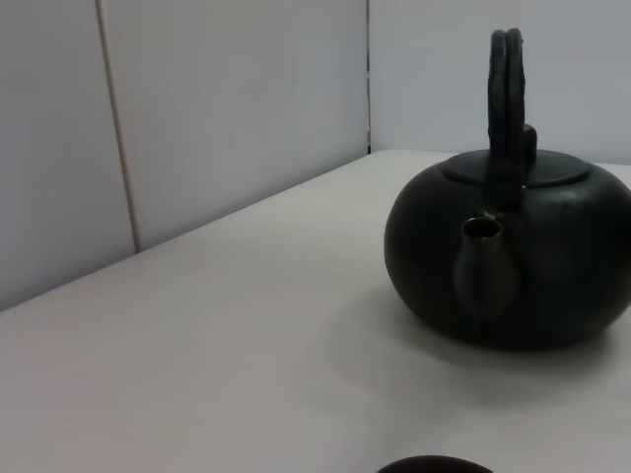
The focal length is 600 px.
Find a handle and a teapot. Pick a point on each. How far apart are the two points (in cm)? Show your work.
Handle: at (509, 165), depth ≈ 27.1 cm
Teapot: at (526, 261), depth ≈ 26.7 cm
Gap across the image ≈ 4.4 cm
Depth gap = 27.1 - 26.7 = 0.4 cm
Straight-line distance = √(gap across the image² + depth gap²) = √(4.4² + 0.4²) = 4.4 cm
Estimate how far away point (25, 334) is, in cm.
35.9
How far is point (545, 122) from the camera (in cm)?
67.7
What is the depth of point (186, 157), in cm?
51.0
